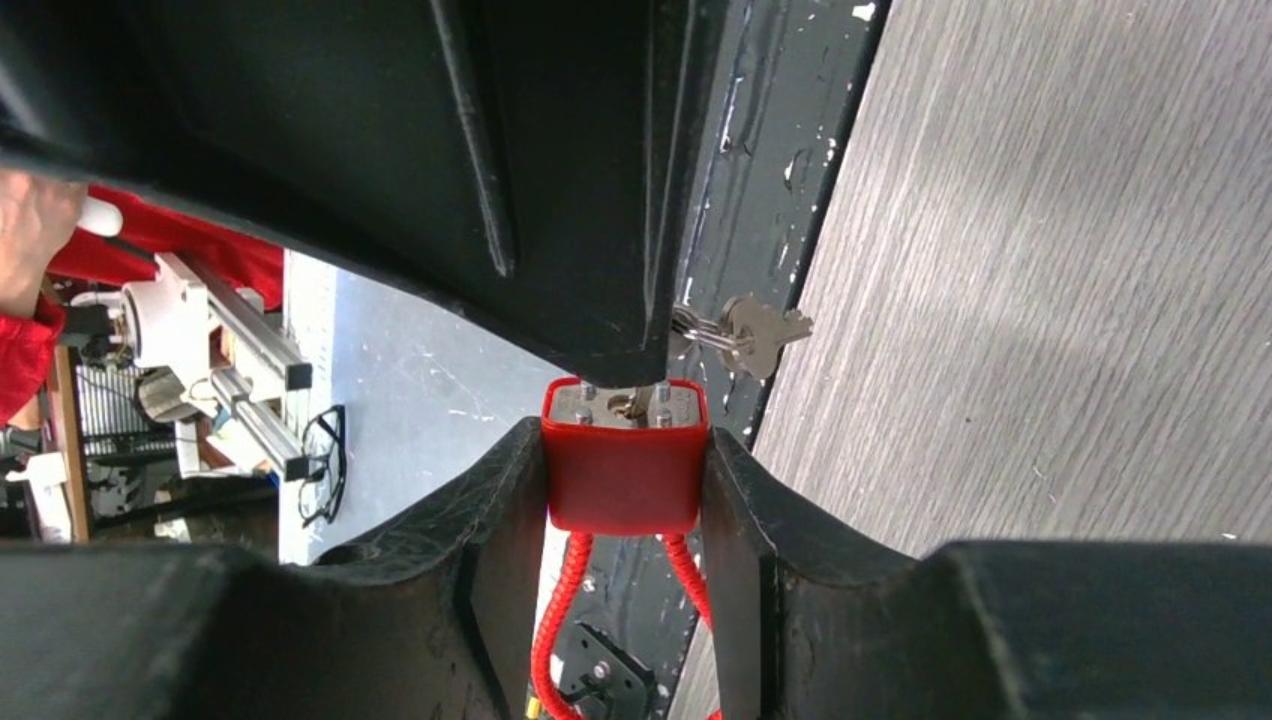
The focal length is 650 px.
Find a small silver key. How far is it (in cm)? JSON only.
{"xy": [756, 326], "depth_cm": 12.0}
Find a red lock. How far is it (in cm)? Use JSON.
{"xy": [624, 461], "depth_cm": 13.0}
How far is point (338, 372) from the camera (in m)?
0.638
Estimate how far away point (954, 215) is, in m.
0.254
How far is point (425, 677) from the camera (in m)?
0.060
